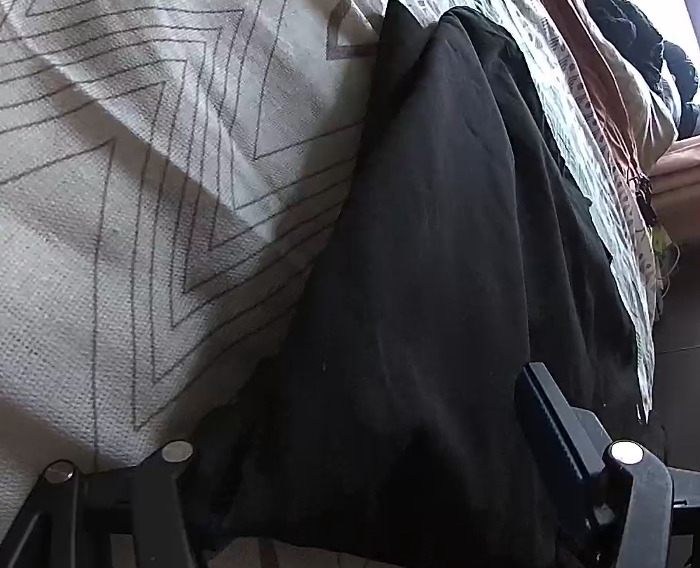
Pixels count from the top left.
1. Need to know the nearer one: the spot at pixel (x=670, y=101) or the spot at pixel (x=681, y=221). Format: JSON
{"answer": "spot at pixel (x=670, y=101)"}
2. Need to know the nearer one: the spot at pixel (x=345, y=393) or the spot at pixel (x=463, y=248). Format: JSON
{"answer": "spot at pixel (x=345, y=393)"}
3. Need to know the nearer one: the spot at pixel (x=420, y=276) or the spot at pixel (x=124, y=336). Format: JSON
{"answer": "spot at pixel (x=124, y=336)"}
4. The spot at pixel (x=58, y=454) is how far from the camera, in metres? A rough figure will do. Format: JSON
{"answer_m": 0.07}
